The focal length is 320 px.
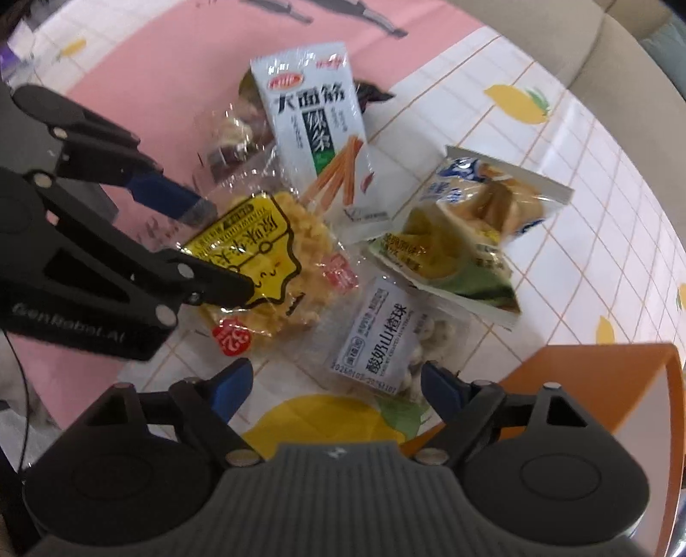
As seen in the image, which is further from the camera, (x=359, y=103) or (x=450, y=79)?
(x=450, y=79)

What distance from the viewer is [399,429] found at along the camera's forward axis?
0.187 meters

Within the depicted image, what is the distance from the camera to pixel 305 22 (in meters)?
0.228

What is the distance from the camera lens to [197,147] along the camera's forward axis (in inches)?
8.03

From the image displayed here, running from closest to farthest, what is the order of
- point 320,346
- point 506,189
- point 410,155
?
point 506,189 → point 320,346 → point 410,155

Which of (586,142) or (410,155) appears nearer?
(410,155)

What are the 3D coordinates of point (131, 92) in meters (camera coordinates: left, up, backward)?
(0.192, 0.182, -0.209)

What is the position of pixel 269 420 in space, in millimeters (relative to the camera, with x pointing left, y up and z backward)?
(43, -81, -183)

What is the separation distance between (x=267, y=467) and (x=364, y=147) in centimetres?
18.0

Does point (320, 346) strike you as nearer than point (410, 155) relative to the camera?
Yes

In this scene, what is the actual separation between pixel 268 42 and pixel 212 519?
321 mm

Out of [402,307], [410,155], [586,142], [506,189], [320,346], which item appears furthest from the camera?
[586,142]

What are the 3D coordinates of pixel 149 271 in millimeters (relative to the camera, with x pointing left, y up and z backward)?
(59, 5, -87)

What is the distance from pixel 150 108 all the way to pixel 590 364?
364mm

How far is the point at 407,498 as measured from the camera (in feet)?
0.146

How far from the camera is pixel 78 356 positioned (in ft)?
0.586

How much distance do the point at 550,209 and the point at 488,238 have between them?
41 millimetres

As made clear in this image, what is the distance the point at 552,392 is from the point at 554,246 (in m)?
0.183

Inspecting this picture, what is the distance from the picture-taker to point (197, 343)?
0.187 meters

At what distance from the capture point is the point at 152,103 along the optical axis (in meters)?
0.208

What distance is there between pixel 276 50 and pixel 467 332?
0.277 meters

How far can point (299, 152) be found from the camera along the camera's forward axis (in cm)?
18.0

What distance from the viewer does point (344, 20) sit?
0.232 meters
